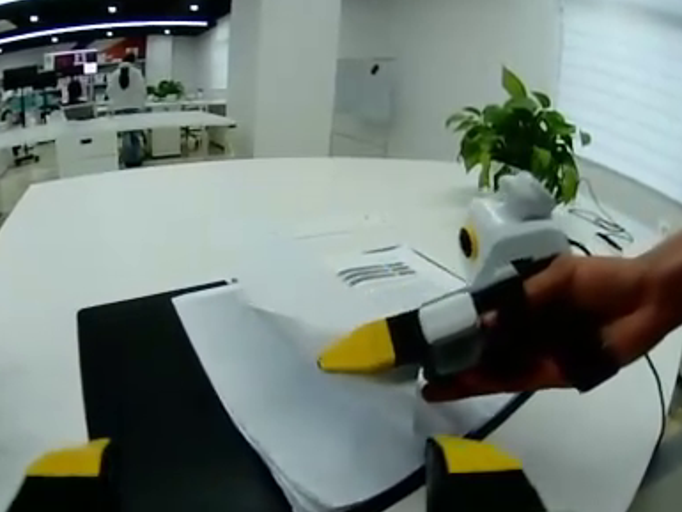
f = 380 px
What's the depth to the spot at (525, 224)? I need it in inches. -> Approx. 9.2 inches.
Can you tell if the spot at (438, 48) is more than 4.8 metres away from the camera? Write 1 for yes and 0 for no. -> 0
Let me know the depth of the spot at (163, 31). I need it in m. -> Approx. 5.637 metres.
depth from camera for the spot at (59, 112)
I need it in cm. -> Approx. 232.3 centimetres.
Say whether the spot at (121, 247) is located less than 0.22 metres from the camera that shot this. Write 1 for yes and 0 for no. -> 0
